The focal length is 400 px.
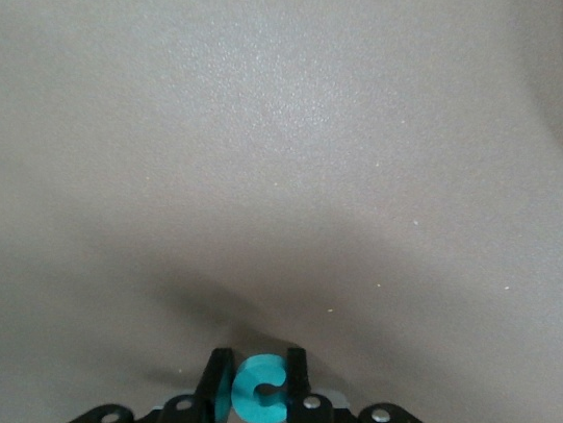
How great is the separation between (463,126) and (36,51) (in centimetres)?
15.6

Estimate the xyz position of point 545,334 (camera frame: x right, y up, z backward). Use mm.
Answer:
(101, -47, -151)

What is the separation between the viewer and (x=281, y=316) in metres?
0.15

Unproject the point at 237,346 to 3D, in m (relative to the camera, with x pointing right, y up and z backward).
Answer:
(-0.017, -0.052, -0.153)

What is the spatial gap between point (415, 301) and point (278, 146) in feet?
0.25

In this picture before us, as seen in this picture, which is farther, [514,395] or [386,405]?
[514,395]

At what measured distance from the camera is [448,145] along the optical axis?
0.15m

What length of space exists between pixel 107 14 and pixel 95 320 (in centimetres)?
11.3

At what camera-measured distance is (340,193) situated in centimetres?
14.8

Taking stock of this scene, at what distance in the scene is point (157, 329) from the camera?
0.15 metres

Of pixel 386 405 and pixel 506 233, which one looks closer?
pixel 386 405

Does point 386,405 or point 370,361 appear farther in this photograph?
point 370,361

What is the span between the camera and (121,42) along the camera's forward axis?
0.14 m

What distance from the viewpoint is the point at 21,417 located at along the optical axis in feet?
0.52

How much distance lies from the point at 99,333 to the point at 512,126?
172 millimetres

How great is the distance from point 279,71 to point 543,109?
0.10 metres

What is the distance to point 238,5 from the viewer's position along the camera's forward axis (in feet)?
0.47

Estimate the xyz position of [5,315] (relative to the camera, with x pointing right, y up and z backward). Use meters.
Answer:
(-0.106, -0.040, -0.154)

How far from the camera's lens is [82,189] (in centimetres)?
14.9

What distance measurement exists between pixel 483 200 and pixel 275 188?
3.02 inches

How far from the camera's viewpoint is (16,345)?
0.15m
